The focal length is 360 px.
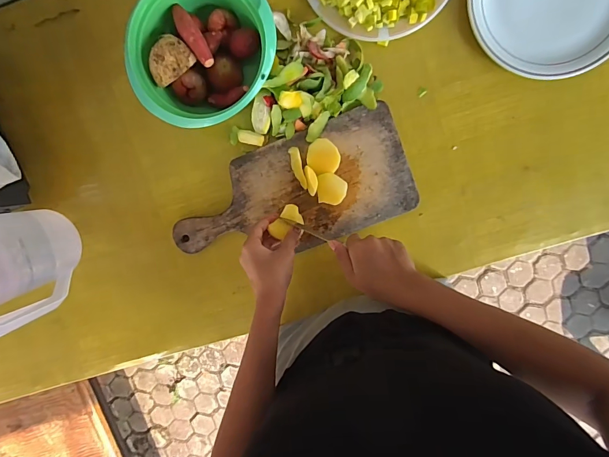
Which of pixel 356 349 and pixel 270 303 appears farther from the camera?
pixel 270 303

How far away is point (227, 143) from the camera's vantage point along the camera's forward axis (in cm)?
55.4

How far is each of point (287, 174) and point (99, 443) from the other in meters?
0.928

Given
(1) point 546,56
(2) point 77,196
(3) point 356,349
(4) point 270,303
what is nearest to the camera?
(3) point 356,349

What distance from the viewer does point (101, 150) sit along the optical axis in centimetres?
58.1

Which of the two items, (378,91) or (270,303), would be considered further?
(378,91)

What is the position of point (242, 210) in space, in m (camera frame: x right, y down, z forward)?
(-0.094, -0.027, 0.556)

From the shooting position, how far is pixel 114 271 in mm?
606

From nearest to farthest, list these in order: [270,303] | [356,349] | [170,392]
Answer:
1. [356,349]
2. [270,303]
3. [170,392]

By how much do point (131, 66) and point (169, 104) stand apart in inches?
2.57

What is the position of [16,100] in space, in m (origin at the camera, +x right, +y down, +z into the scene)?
(-0.458, -0.204, 0.578)

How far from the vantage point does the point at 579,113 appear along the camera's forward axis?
0.537 meters

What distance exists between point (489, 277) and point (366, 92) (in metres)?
1.109

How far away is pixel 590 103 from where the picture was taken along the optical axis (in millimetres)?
533

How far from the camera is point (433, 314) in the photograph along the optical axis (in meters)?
0.419

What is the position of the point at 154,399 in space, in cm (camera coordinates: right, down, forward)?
(-62.3, 70.9, 150.9)

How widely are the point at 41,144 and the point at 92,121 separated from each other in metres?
0.096

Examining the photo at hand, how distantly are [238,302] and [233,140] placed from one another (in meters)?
0.262

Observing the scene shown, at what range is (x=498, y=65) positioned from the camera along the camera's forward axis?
527 mm

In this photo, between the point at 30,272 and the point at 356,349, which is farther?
the point at 30,272

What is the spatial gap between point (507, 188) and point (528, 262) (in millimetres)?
983

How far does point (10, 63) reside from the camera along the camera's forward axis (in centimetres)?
56.5

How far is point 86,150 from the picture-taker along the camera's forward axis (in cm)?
58.3
